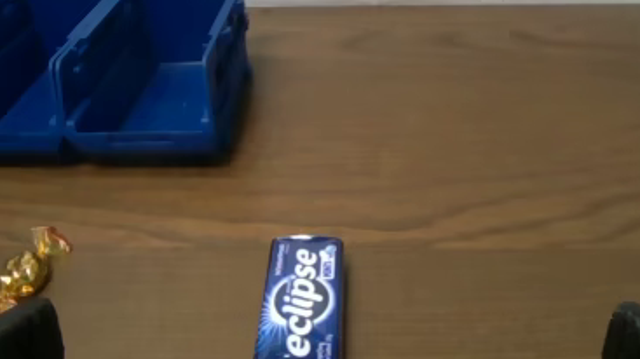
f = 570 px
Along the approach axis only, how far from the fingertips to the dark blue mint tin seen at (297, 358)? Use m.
0.098 metres from the fingertips.
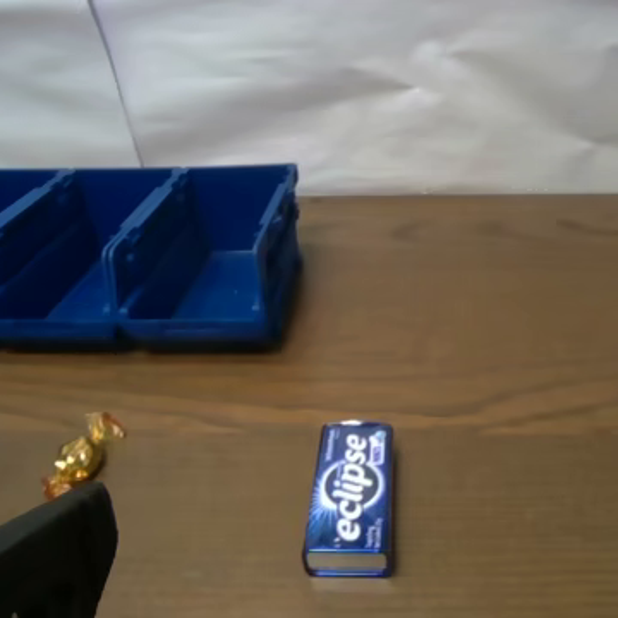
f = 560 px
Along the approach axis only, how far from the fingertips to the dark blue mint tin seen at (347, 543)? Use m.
0.097 metres from the fingertips.
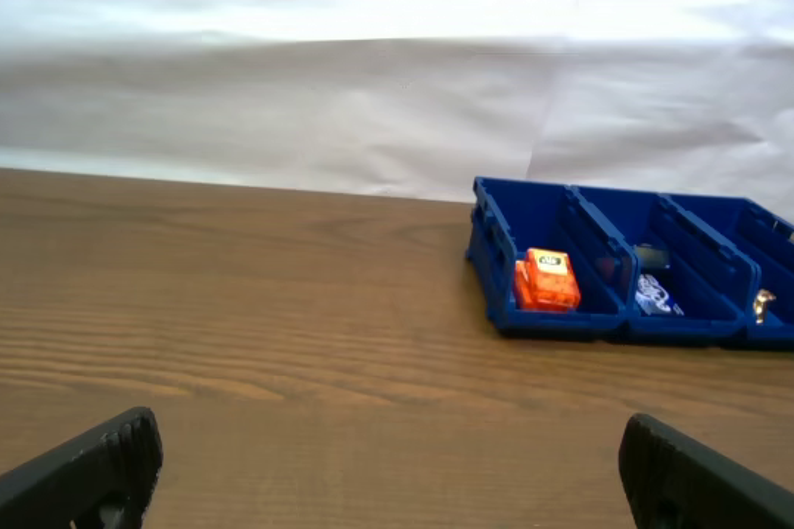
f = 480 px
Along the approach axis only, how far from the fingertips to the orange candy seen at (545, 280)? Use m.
0.284 metres from the fingertips.
